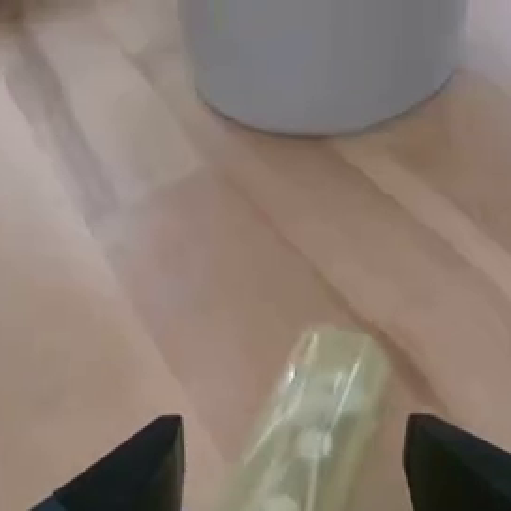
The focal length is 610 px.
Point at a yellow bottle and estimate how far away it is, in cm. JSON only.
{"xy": [288, 478], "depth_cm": 12.9}
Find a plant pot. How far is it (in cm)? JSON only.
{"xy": [325, 59], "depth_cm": 17.9}
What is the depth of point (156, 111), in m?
0.215
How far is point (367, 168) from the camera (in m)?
0.187
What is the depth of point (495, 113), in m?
0.193
